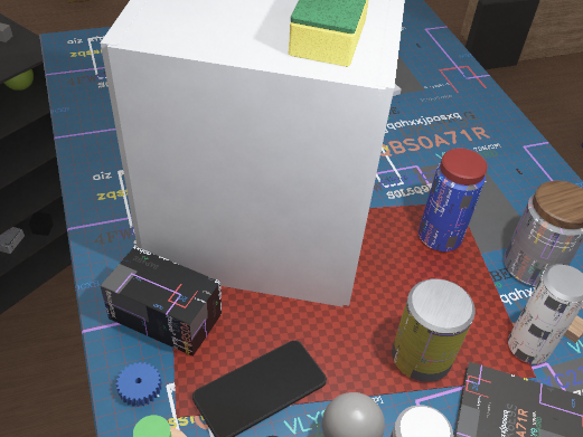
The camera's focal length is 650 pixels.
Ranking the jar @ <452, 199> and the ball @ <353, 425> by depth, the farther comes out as the jar.
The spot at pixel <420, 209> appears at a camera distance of 96.3 centimetres.
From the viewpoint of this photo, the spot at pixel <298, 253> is 77.2 centimetres away.
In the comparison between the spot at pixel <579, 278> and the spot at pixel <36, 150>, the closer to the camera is the spot at pixel <579, 278>.
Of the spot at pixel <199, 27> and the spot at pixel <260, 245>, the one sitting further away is the spot at pixel <260, 245>.
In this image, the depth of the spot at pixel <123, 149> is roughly 70.8 centimetres.
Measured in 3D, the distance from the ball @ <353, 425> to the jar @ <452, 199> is 32.8 centimetres.
